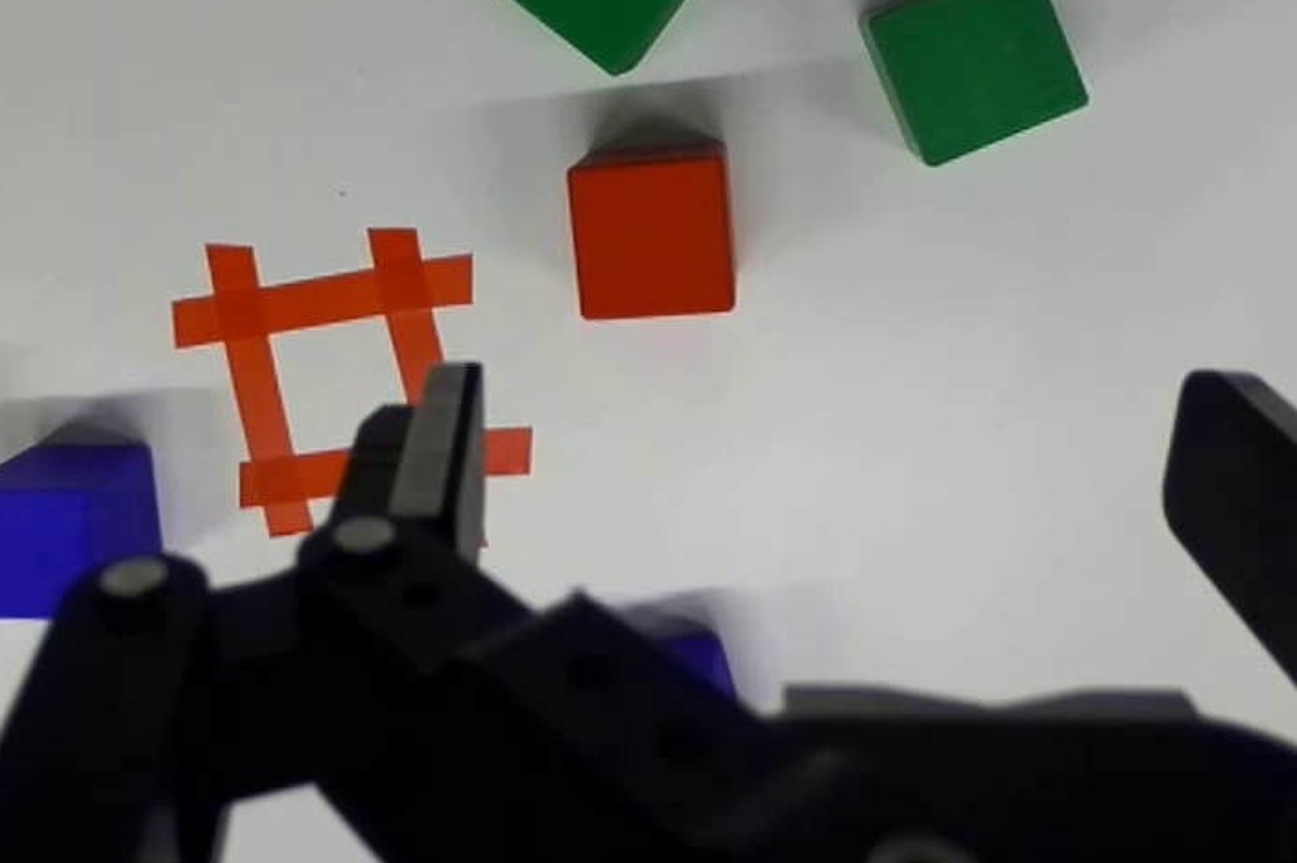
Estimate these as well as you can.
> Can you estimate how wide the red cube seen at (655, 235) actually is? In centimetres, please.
About 5.0 centimetres across.
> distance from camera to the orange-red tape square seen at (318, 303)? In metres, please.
Roughly 0.470 metres from the viewpoint.
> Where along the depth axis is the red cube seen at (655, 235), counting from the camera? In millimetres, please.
I'd say 394 millimetres.
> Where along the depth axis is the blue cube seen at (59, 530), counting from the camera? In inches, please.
I'd estimate 17.6 inches.
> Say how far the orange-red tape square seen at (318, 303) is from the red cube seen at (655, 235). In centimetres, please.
Roughly 14.5 centimetres.
